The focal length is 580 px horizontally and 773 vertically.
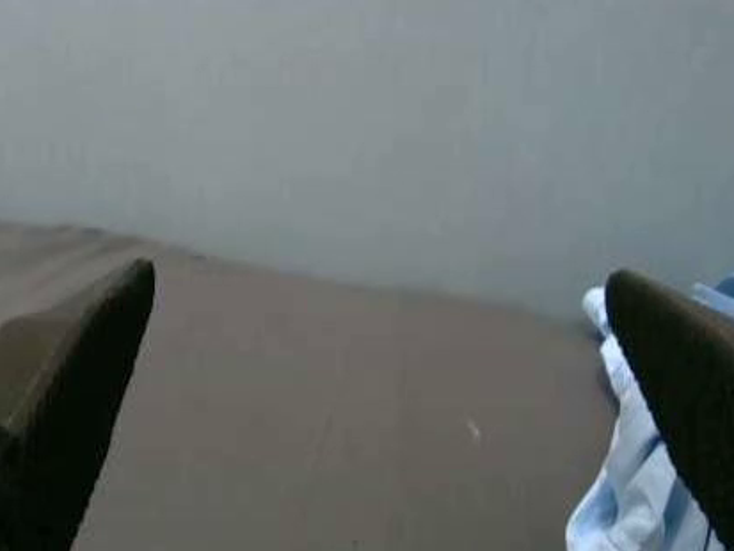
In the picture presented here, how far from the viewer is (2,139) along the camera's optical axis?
83.0 centimetres

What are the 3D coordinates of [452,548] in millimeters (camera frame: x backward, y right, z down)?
(-419, 61, 149)

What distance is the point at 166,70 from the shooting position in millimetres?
774

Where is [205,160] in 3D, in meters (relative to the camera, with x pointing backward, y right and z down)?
(-0.800, -0.230, -0.120)

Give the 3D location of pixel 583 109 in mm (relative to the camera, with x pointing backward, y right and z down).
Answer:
(-726, 264, -152)

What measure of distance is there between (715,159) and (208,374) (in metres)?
0.625

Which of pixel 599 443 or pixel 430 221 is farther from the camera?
pixel 430 221

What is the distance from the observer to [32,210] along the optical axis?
33.70 inches

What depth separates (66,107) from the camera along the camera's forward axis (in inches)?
31.64

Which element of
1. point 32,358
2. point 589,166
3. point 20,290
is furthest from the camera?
point 589,166

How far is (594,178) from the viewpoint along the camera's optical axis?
2.442 feet

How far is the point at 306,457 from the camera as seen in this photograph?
1.567 feet

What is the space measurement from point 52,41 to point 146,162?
7.02 inches

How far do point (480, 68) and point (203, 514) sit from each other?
521 millimetres

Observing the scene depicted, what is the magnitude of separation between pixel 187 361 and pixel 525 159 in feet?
1.498

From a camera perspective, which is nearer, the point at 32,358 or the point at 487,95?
the point at 32,358

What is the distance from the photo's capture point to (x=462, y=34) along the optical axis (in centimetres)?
72.1

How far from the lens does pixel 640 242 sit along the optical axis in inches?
29.84

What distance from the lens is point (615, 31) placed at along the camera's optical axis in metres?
0.700

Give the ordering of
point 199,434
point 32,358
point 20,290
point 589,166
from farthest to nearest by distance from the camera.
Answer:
point 589,166
point 20,290
point 199,434
point 32,358

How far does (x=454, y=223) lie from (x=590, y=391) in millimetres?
249

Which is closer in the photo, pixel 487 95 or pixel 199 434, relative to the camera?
pixel 199 434

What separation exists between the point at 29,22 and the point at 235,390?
1.790 ft
